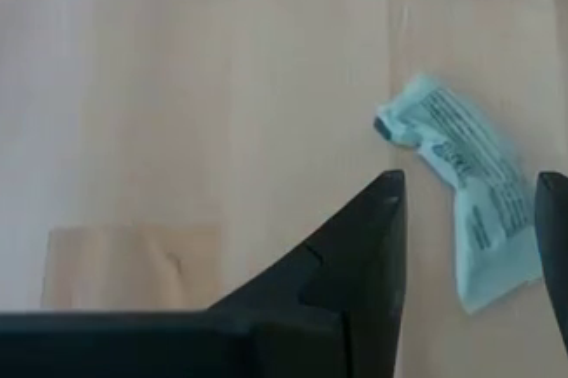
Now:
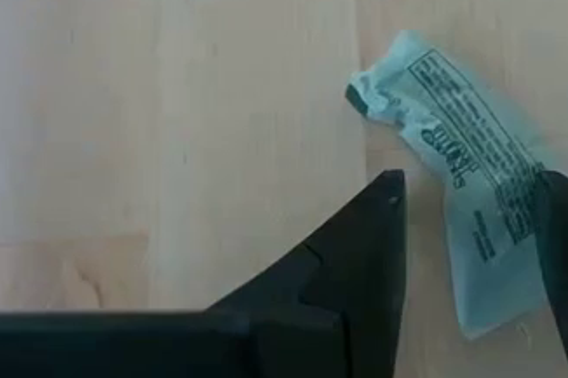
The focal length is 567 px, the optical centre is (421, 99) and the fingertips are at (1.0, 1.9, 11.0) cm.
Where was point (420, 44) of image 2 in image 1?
[432, 83]
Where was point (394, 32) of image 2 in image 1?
[414, 72]
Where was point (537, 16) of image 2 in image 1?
[529, 62]
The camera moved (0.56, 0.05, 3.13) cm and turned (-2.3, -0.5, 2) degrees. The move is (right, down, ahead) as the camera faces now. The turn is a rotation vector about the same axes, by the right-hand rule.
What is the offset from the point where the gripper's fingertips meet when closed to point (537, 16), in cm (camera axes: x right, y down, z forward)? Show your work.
In image 1: (529, 62)
Lens distortion: small
Without the rotation = (529, 62) rotated by (2.3, 0.5, -2) degrees = (533, 35)
Shift in y = 35 - 16 = 19 px
Pixels from centre = 35 - 99 = -64 px
Depth = (focal length * move down - pixels from centre * move ahead) / shift = (567 * 0.05 - (-64) * 3.13) / 19 = (28.35 - (-200.32)) / 19 = 228.67 / 19 = 12.0 cm
Right of the camera = (x - centre x) * depth / focal length = (537 - 421) * 12.0 / 567 = 2.5 cm
Down from the camera = (y - centre y) * depth / focal length = (16 - 99) * 12.0 / 567 = -1.8 cm
From the fingertips = (right, down, depth) - fingertips = (2.5, -1.8, 12.0) - (1.0, 1.9, 11.0) = (1.5, -3.7, 1.0) cm
Would the fingertips close on that exact spot? no
